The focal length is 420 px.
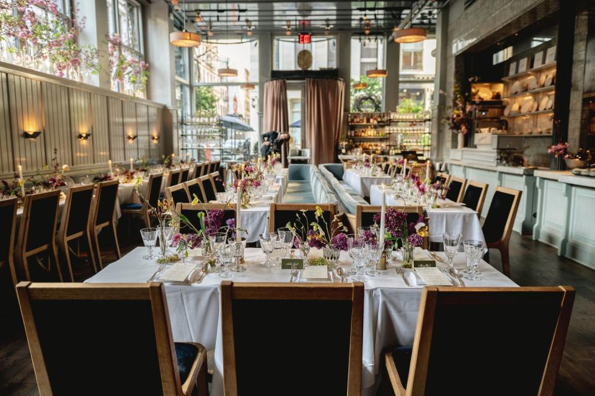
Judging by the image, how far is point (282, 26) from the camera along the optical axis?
13617 mm

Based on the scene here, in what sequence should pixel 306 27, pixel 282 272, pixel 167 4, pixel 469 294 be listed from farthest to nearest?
pixel 306 27, pixel 167 4, pixel 282 272, pixel 469 294

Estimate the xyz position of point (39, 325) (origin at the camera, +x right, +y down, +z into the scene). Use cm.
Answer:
(-80, 39, 129)

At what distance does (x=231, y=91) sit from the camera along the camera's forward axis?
47.9ft

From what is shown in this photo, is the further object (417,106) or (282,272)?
(417,106)

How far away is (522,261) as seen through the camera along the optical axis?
4727 millimetres

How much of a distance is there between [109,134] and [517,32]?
27.6 ft

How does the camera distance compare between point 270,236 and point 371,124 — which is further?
point 371,124

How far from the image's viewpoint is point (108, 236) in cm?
600

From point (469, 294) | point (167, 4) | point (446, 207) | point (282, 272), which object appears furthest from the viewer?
point (167, 4)

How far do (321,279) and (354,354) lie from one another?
2.19 ft

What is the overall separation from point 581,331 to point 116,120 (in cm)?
889

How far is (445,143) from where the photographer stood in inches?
416

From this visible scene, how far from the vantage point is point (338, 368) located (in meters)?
1.37

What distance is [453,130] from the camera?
964 centimetres

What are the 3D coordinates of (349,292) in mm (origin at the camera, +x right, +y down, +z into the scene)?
(155, 278, 1234)

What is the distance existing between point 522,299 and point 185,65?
14520mm

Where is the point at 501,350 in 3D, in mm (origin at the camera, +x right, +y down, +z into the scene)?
(647, 483, 1323)

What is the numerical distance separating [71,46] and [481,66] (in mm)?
8664

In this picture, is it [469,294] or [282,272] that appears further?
[282,272]

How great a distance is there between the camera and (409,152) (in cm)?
1129

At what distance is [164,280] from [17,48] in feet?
19.7

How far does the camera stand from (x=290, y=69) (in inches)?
554
